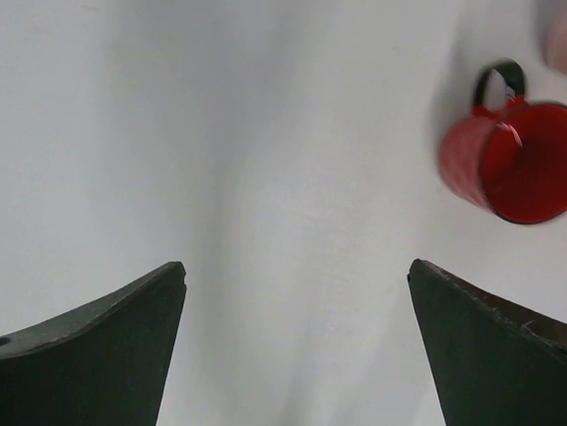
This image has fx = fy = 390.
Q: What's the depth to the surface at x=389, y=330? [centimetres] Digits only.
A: 38.8
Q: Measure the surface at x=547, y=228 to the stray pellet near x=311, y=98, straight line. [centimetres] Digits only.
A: not visible
